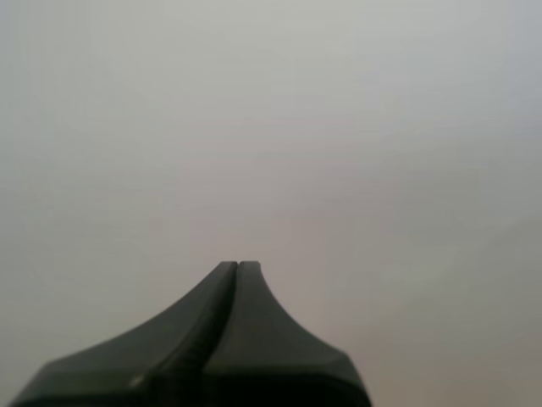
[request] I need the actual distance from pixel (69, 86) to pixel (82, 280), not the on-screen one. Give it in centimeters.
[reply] 25.3 cm
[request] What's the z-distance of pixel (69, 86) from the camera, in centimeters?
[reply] 34.9 cm
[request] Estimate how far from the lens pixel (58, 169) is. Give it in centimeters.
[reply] 38.4 cm
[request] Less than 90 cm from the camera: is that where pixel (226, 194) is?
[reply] yes
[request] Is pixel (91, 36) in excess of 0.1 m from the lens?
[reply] yes
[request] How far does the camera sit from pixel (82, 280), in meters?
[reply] 0.446 m
